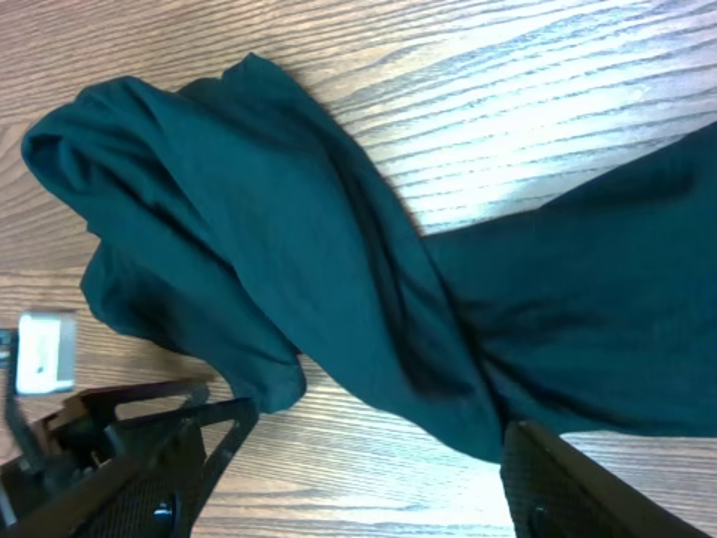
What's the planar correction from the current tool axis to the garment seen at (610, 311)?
Right by 13.2 centimetres / down by 5.2 centimetres.
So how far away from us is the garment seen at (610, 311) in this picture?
24.7 centimetres.
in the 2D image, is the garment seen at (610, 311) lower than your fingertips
No.
